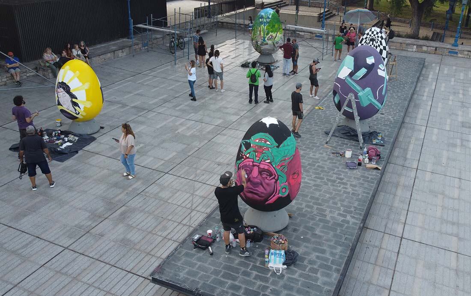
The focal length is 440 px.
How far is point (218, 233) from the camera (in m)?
8.523
